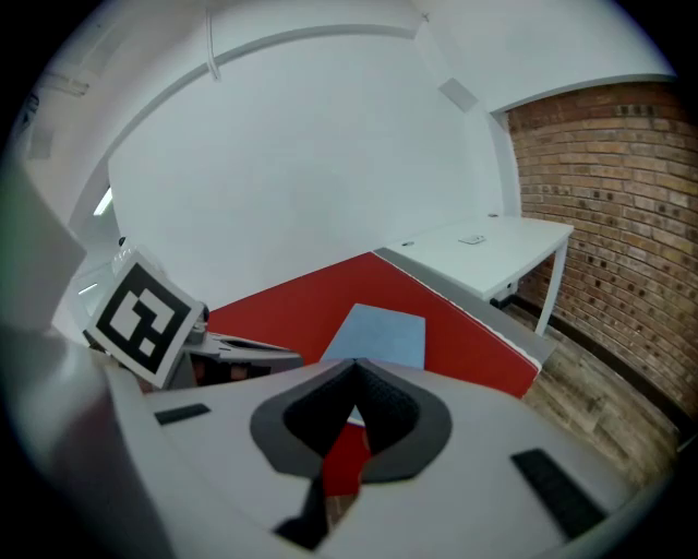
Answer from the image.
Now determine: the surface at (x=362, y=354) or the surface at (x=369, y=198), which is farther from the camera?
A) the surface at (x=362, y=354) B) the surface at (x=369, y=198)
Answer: B)
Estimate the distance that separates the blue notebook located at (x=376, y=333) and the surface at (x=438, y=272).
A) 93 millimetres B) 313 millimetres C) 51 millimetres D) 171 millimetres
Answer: B)
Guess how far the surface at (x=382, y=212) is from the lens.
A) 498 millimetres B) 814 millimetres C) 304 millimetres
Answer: B)
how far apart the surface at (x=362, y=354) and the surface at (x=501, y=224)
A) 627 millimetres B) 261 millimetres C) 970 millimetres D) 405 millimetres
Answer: C)
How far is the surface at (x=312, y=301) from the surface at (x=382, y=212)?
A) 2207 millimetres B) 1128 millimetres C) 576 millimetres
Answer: C)
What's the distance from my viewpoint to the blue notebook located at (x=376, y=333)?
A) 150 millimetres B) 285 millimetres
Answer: B)
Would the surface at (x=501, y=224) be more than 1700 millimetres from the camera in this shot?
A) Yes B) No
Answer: B)
